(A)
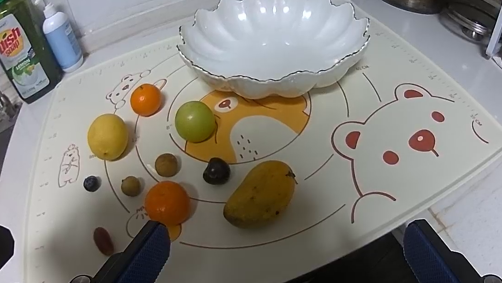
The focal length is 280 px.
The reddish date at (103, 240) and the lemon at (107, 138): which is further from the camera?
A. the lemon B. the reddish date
A.
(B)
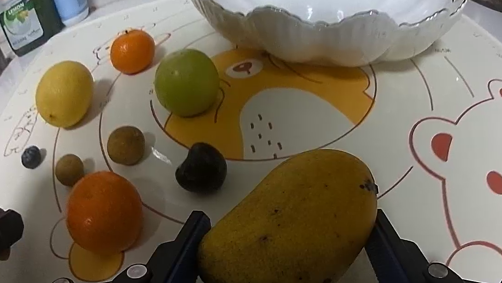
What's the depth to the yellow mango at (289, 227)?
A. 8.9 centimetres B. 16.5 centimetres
A.
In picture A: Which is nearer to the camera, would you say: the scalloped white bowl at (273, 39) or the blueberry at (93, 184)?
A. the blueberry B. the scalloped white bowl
A.
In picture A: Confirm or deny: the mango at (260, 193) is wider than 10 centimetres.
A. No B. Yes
A.
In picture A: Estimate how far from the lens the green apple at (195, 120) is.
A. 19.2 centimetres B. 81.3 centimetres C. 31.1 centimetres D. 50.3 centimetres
C.
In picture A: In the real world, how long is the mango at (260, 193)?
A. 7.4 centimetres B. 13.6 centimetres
A.
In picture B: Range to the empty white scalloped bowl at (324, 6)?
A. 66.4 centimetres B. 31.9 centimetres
B.
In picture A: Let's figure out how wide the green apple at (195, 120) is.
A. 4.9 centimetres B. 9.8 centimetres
A.
